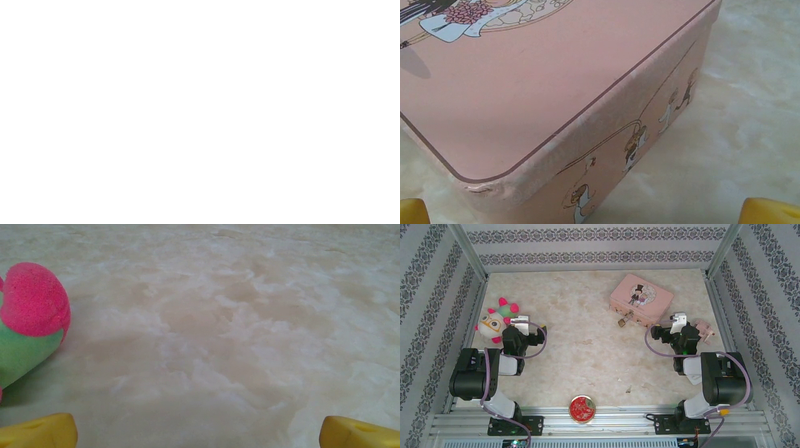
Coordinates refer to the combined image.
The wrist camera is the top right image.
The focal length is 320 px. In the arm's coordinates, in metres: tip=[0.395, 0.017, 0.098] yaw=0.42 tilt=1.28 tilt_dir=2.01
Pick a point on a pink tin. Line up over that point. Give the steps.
Pink tin: at (526, 85)
Spot straight below the gripper: (585, 219)
Error right in the picture: about -0.025 m
Error up in the picture: about 0.060 m
Picture right, in the arm's axes = (cos(yaw), sin(yaw)) = (cos(0.42), sin(0.42)) = (0.913, 0.408)
Picture up, in the arm's axes = (-sin(yaw), cos(yaw)) = (-0.408, 0.913)
Move = error right * picture right + error up * picture up = -0.025 * (0.913, 0.408) + 0.060 * (-0.408, 0.913) = (-0.047, 0.045) m
New position = tip + move = (0.395, 0.017) + (-0.047, 0.045) = (0.348, 0.062) m
Distance to move = sqrt((-0.047)^2 + 0.045^2) = 0.065 m
Lined up before the move (within 0.02 m)? 0.065 >= 0.02, so no
